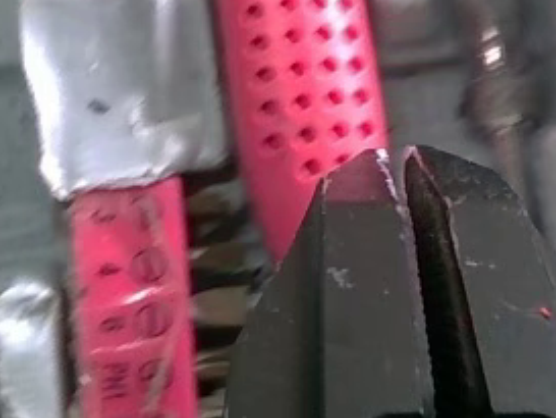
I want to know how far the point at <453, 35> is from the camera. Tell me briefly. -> About 0.122 m.
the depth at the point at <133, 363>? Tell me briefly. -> About 0.118 m from the camera.
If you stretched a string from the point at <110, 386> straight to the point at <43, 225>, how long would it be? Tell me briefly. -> approx 0.028 m
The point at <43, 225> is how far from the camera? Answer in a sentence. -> The camera is 0.128 m from the point at <43, 225>.
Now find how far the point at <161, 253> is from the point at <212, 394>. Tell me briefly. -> Looks like 0.022 m.
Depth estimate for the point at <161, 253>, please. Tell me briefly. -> Looks like 0.118 m.
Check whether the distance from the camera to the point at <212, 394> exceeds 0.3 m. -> nope
